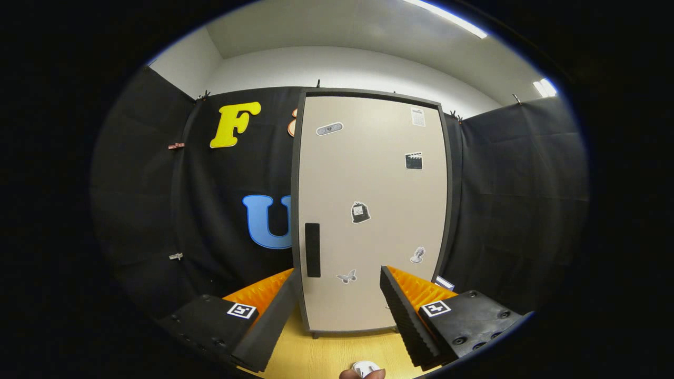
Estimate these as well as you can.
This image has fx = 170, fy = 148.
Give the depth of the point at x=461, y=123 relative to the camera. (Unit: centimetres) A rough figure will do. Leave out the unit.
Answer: 93
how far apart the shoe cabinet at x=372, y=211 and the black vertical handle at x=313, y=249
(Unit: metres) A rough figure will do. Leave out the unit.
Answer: 0.16
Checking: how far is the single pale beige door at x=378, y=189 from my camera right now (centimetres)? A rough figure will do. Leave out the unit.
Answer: 36
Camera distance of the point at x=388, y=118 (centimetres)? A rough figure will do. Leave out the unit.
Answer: 35
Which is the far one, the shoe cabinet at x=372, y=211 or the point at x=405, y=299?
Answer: shoe cabinet at x=372, y=211
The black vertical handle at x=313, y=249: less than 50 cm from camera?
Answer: Yep
